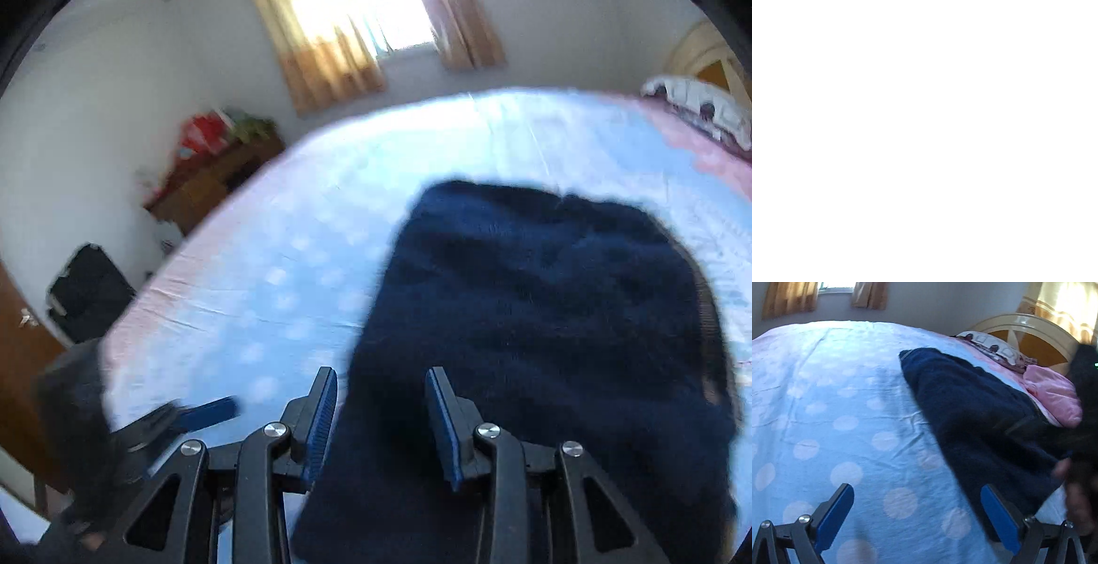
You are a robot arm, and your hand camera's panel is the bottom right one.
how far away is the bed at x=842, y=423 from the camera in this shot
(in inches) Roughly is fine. 7 in
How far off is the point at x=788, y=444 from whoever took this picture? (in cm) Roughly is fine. 12 cm
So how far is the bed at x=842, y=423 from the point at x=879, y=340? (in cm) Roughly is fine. 42 cm
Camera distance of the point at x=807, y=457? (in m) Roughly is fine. 0.12 m
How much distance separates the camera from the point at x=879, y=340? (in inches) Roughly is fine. 19 in
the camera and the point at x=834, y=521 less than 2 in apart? No
